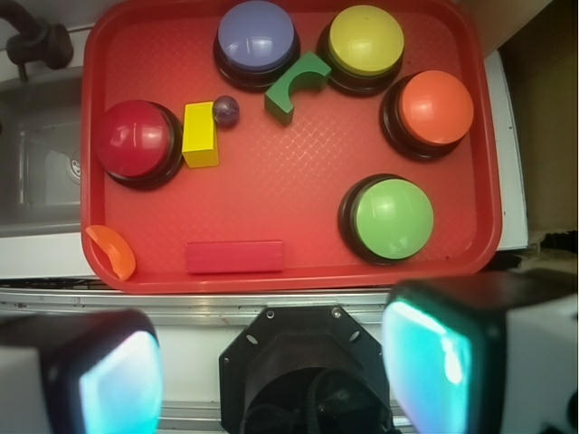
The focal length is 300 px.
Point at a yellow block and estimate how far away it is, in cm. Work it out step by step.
Location: (200, 134)
Edges: (195, 103), (201, 167)
Span in the image = sqrt((201 - 195)**2 + (167 - 103)**2) = 64 px
Actual span ~ 6.2 cm
Distance from the camera = focal length * actual span / span in the image = 300 * 6.2 / 64 = 29.1 cm
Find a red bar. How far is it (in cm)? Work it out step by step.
Location: (234, 257)
Edges: (185, 258), (282, 256)
Span in the image = sqrt((282 - 185)**2 + (258 - 256)**2) = 97 px
Actual span ~ 9.1 cm
Distance from the camera = focal length * actual span / span in the image = 300 * 9.1 / 97 = 28.1 cm
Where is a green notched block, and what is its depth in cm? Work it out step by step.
Location: (296, 85)
Edges: (271, 113), (322, 59)
Span in the image = sqrt((322 - 271)**2 + (113 - 59)**2) = 74 px
Actual span ~ 6.7 cm
Distance from the camera = focal length * actual span / span in the image = 300 * 6.7 / 74 = 27.2 cm
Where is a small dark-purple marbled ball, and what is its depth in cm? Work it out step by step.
Location: (225, 110)
Edges: (226, 96), (226, 127)
Span in the image = 127 - 96 = 31 px
Actual span ~ 2.9 cm
Distance from the camera = focal length * actual span / span in the image = 300 * 2.9 / 31 = 28.1 cm
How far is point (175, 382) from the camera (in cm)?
28.0
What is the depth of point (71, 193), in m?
0.290
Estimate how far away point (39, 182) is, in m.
0.290
